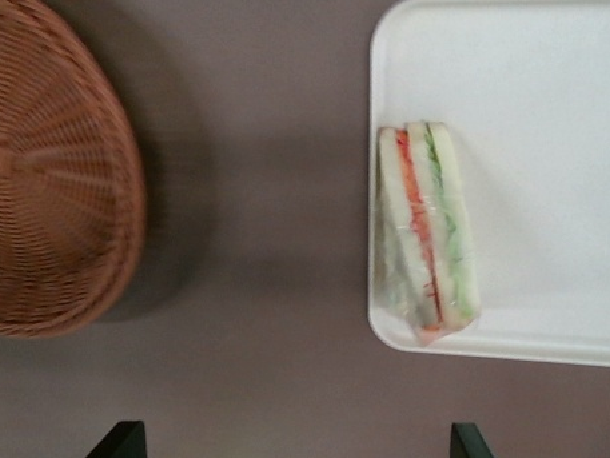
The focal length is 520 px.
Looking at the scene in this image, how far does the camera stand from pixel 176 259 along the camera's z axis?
45.7 centimetres

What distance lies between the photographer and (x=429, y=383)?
1.462 ft

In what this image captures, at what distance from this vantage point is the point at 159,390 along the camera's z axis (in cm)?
51.9

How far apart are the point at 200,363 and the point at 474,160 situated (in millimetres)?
310

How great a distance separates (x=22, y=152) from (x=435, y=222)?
0.332m

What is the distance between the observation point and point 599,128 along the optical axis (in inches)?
13.49

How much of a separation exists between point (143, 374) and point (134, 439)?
1.325ft

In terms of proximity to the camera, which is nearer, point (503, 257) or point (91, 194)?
point (503, 257)

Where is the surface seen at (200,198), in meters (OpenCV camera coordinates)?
(-0.084, -0.024, 0.431)

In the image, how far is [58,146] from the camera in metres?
0.424

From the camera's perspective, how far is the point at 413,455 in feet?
1.568

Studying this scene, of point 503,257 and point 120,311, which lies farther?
point 120,311

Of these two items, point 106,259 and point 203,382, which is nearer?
point 106,259

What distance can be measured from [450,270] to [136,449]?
0.218 meters

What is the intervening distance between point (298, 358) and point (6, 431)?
37.1 centimetres

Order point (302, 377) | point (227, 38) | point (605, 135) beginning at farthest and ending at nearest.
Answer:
1. point (302, 377)
2. point (227, 38)
3. point (605, 135)

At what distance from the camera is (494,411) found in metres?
0.441

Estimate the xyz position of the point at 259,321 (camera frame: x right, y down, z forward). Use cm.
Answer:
(-4.0, 8.3, 46.2)

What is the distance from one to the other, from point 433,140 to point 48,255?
1.120 ft

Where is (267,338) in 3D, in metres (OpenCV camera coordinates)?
(-0.033, 0.099, 0.467)

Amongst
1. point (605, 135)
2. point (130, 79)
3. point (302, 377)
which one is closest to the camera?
point (605, 135)

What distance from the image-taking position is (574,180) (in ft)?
1.175

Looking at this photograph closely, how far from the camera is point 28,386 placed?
55.8 centimetres
